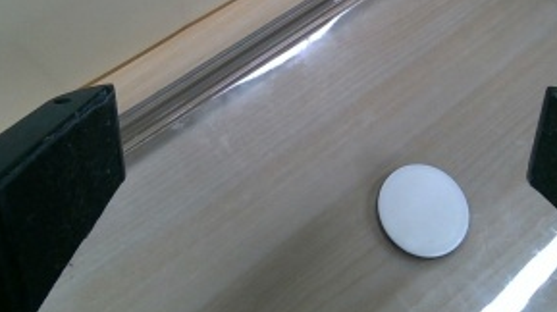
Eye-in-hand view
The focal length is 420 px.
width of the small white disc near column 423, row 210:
3.5 centimetres
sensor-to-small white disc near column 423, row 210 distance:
15.7 centimetres
